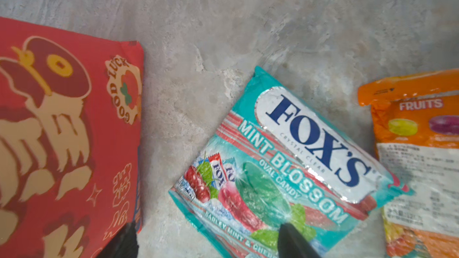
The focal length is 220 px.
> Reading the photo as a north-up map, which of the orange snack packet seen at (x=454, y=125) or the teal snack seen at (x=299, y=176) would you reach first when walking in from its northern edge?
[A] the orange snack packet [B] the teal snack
A
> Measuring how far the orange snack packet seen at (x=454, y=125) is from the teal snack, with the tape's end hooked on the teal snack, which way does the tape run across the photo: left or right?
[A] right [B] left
A
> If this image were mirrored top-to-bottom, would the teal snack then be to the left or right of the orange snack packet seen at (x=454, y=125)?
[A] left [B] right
A
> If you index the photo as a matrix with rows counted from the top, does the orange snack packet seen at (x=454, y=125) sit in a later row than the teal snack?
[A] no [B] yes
A
